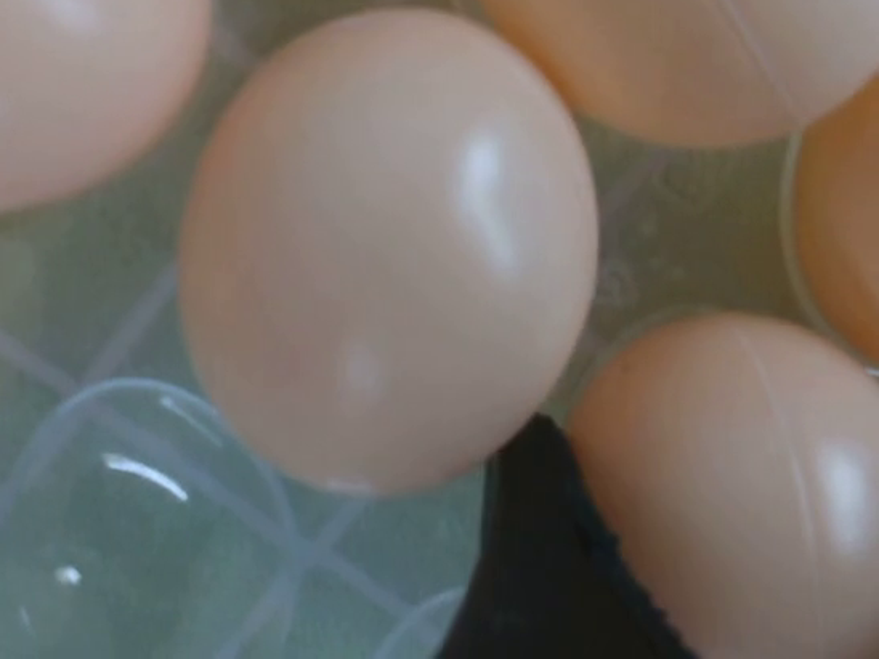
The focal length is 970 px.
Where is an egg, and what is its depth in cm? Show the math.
Location: (388, 246)
Edge pixels: (388, 10), (388, 493)
Apparent size = 493 - 10 = 483 px
Physical size ≈ 5.2 cm
Distance = focal length · physical size / apparent size = 970 · 5.2 / 483 = 10.4 cm
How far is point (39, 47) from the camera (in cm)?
9.1
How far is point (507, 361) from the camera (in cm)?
10.2
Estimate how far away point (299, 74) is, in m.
0.102
